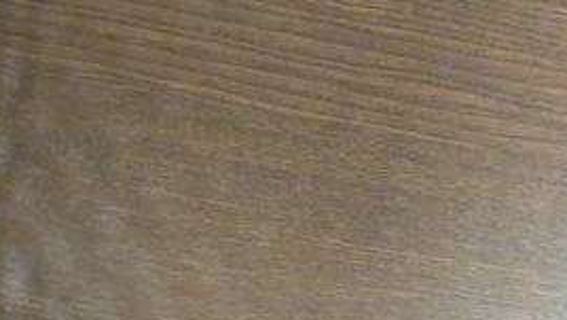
1. Please give distance of point [489, 121] from point [252, 41].
A. 38.2 cm
B. 11.1 cm
C. 20.6 cm
B
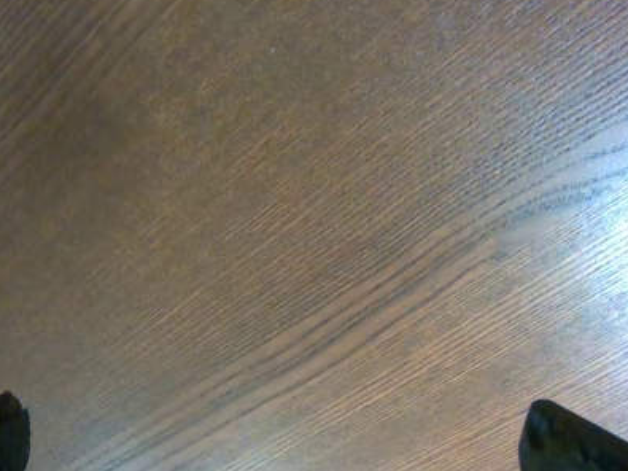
2. Please give distance of point [304, 395] from point [582, 298].
A. 13.5 cm
B. 6.2 cm
C. 2.8 cm
D. 29.7 cm
A
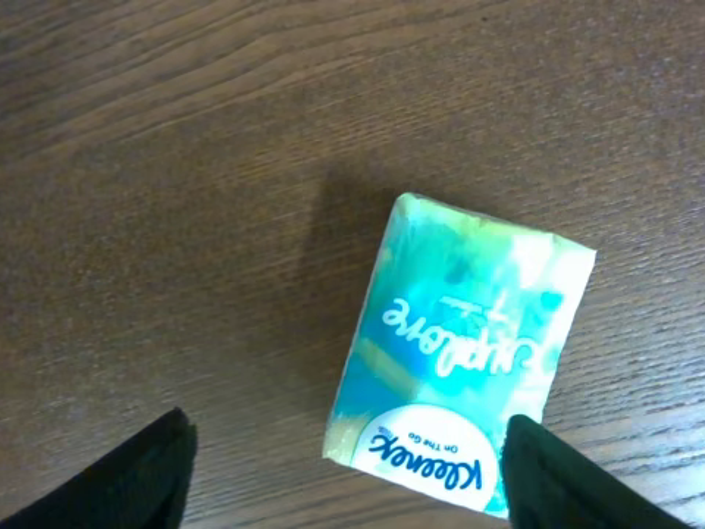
3. Please give distance of point [669, 244] from point [47, 465].
A. 30.2 cm
B. 21.1 cm
B
